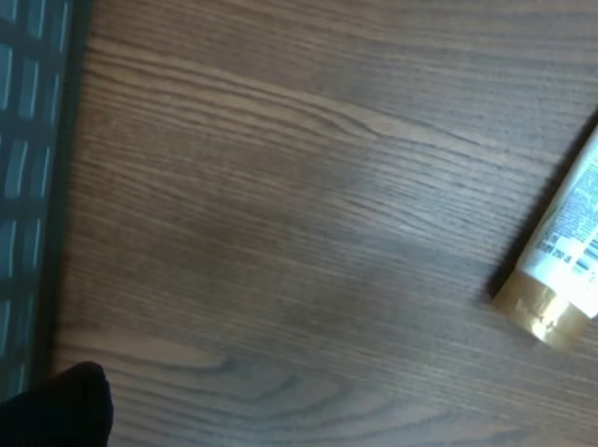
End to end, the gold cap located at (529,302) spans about 0.046 m.
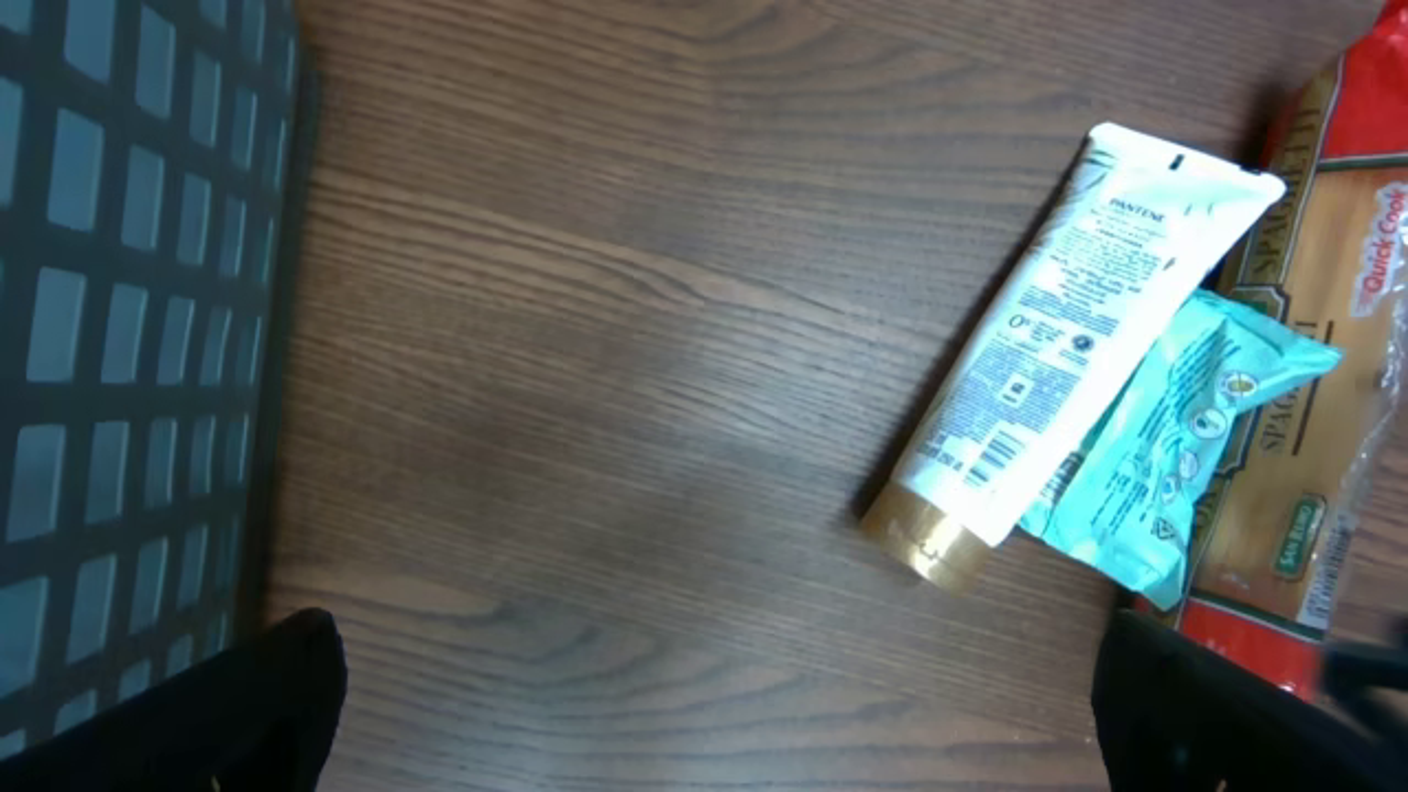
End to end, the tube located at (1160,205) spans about 0.209 m.
